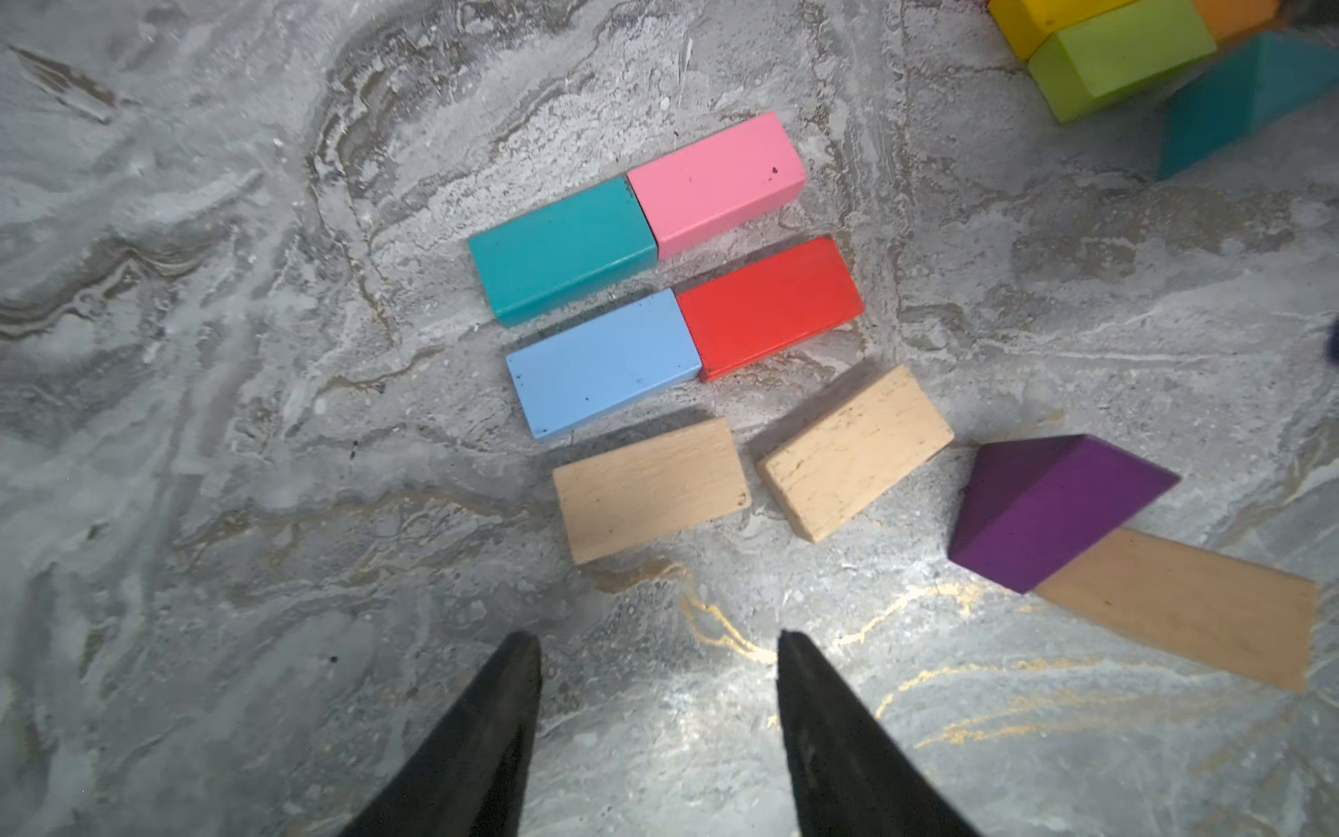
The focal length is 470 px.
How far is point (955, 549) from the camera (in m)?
0.162
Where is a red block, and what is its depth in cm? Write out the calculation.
Position in the image: (774, 303)
Edges: (693, 338), (849, 272)
Apparent span = √((849 - 693)² + (338 - 272)²) = 169 px
True span ≈ 5.9 cm
Distance = focal length × true span / apparent span = 470 × 5.9 / 169 = 16.4 cm
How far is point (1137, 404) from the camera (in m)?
0.174
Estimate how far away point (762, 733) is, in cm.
15.3
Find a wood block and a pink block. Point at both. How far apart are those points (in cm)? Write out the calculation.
Wood block: at (667, 483), depth ≈ 15.0 cm
Pink block: at (708, 187), depth ≈ 16.5 cm
Gap in the image plane ≈ 9.6 cm
Depth gap = 16.5 - 15.0 = 1.5 cm
Distance = √(gap in the image plane² + depth gap²) = √(9.6² + 1.5²) = 9.7 cm
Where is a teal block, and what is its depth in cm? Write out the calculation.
Position in the image: (583, 242)
Edges: (482, 285), (644, 217)
Apparent span = √((644 - 482)² + (285 - 217)²) = 176 px
True span ≈ 5.9 cm
Distance = focal length × true span / apparent span = 470 × 5.9 / 176 = 15.8 cm
